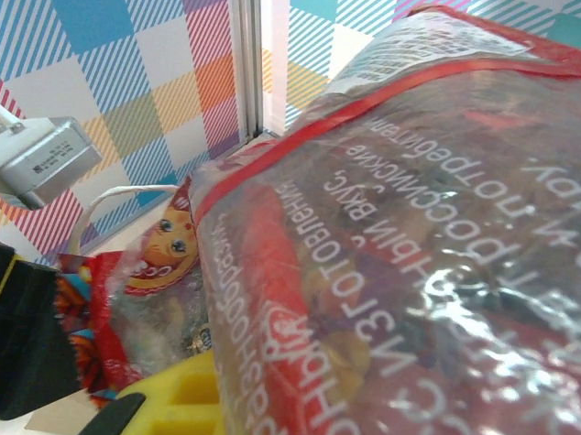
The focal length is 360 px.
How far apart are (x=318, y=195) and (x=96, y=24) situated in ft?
1.675

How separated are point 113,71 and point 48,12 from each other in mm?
103

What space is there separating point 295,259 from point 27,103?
1.684ft

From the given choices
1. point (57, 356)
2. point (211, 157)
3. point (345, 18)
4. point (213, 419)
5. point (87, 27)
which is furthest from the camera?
point (211, 157)

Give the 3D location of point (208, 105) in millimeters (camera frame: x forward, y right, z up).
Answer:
(677, -155, 211)

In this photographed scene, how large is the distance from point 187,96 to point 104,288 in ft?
1.827

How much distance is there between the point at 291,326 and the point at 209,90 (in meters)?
0.670

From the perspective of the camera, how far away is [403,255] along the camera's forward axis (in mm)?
58

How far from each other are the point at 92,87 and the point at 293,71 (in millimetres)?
326

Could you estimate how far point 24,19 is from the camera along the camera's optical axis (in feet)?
1.281

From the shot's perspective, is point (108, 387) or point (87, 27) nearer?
point (108, 387)

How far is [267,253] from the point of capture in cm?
6.9

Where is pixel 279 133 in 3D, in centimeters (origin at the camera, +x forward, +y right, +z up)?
(76.5, -2.4, 17.9)

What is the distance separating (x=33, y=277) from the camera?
5.83 inches

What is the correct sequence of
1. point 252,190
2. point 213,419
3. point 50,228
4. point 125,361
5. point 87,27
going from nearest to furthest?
1. point 213,419
2. point 252,190
3. point 125,361
4. point 87,27
5. point 50,228

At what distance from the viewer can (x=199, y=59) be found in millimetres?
604

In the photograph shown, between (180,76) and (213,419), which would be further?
(180,76)

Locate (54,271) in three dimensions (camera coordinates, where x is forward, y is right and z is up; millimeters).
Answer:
(157, -105, -24)

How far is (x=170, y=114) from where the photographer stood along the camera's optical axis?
0.620 metres

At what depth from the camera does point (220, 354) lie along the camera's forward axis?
0.214ft

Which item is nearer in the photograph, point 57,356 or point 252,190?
point 252,190

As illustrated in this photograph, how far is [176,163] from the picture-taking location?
27.23 inches

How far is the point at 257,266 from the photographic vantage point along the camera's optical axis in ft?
0.224
